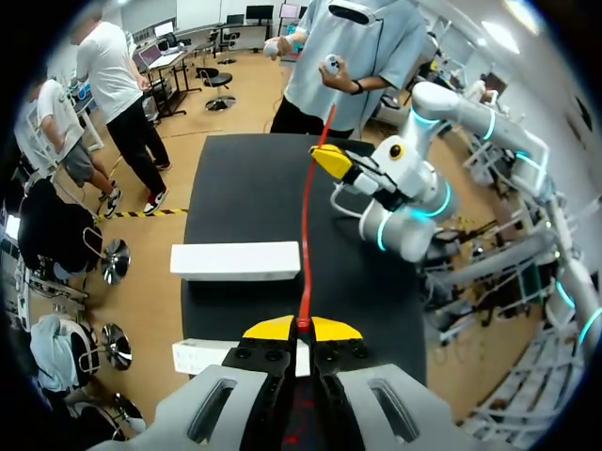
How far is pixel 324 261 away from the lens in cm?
52.7

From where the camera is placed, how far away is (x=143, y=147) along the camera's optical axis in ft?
2.945

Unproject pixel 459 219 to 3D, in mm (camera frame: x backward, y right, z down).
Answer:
(-1803, 1785, -143)

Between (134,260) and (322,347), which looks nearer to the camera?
(322,347)

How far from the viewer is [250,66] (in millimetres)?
2388

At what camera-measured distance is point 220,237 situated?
49.9cm

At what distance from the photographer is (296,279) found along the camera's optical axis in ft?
1.624

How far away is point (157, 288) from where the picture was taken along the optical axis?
104.3cm

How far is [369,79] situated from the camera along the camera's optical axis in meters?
0.502

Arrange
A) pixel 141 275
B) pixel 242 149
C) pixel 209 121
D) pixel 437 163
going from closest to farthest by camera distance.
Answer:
pixel 242 149, pixel 141 275, pixel 209 121, pixel 437 163

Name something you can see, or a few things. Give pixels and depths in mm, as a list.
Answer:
- table [236,179]: 577 mm

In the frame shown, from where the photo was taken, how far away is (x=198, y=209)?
0.515 m

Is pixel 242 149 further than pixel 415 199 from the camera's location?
Yes

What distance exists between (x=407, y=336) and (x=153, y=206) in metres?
1.746

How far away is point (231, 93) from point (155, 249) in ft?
6.738

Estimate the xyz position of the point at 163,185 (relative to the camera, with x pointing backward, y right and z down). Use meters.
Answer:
(-1.255, -1.121, -0.365)

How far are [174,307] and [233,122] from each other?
175.9cm

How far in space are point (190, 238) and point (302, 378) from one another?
0.468 meters
